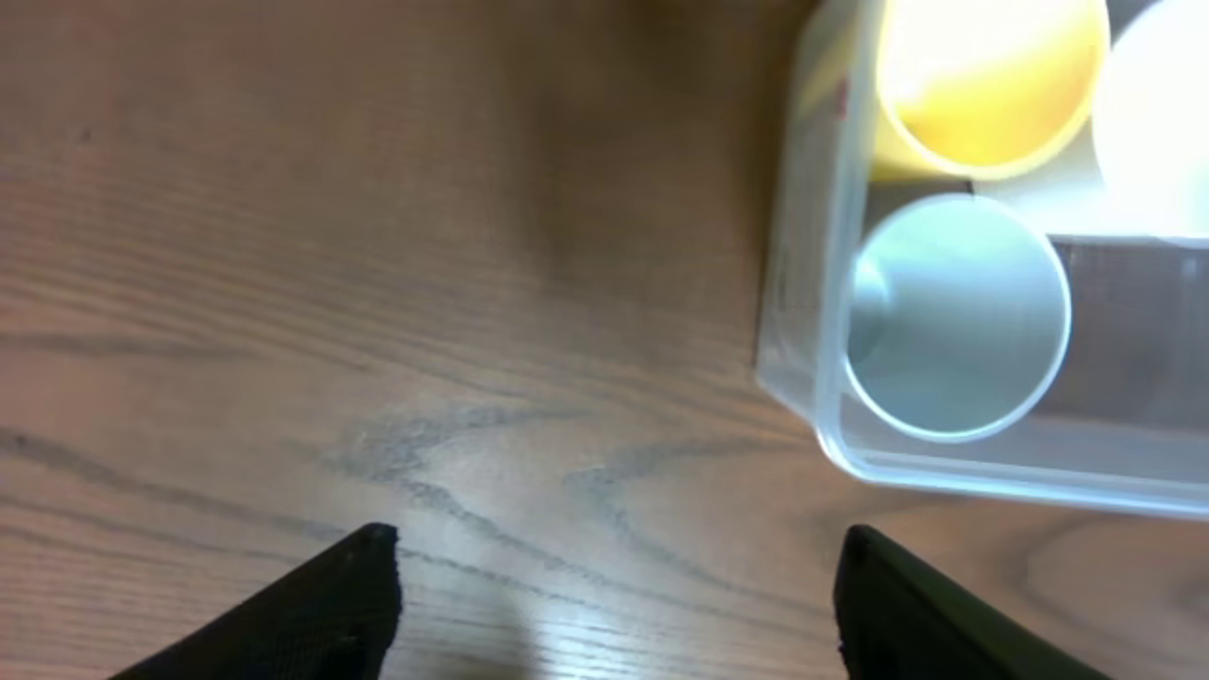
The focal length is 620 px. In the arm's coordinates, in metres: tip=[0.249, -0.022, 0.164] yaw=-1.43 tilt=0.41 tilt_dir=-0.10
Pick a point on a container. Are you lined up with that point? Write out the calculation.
Container: at (1106, 450)
Spot straight below the gripper: (565, 394)
Offset right in the picture ≈ 0.263 m
Offset up in the picture ≈ -0.027 m
Picture right, in the arm's axes = (cos(yaw), sin(yaw)) = (cos(-1.43), sin(-1.43)) = (0.140, -0.990)
Picture up, in the arm's axes = (-sin(yaw), cos(yaw)) = (0.990, 0.140)
Move = offset right × picture right + offset up × picture up = 0.263 × (0.140, -0.990) + (-0.027) × (0.990, 0.140) = (0.010, -0.264) m
Goal = tip + move = (0.249, -0.022) + (0.010, -0.264) = (0.259, -0.286) m
Distance to move = √(0.010² + (-0.264)²) = 0.264 m
Lined up (within 0.02 m)? 0.264 ≥ 0.02, so no
